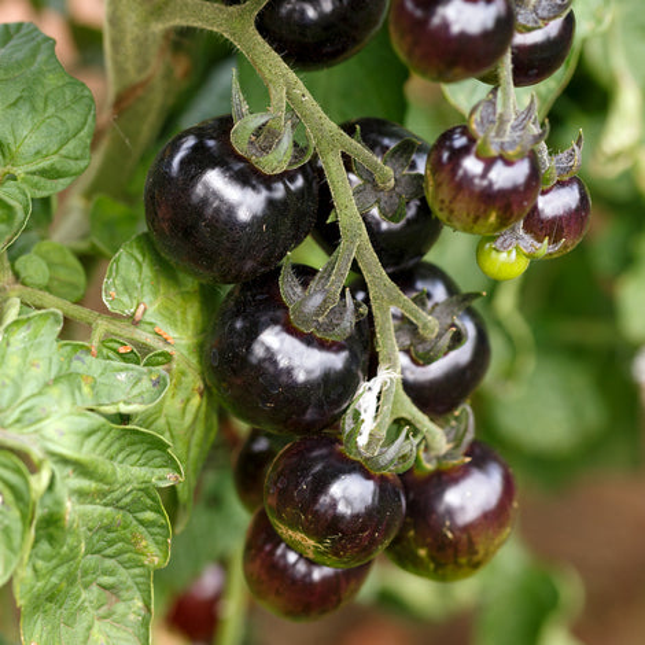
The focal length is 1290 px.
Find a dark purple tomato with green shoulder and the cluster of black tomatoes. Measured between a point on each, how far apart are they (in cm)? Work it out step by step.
Dark purple tomato with green shoulder: at (224, 206), depth ≈ 25.5 cm
Cluster of black tomatoes: at (323, 376), depth ≈ 26.0 cm
Offset in the image plane ≈ 3.9 cm
Depth offset = 26.0 − 25.5 = 0.5 cm
Distance = √(offset in the image plane² + depth offset²) = √(3.9² + 0.5²) = 3.9 cm
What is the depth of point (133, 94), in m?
0.332
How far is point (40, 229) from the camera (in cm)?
31.8
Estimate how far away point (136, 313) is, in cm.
28.0
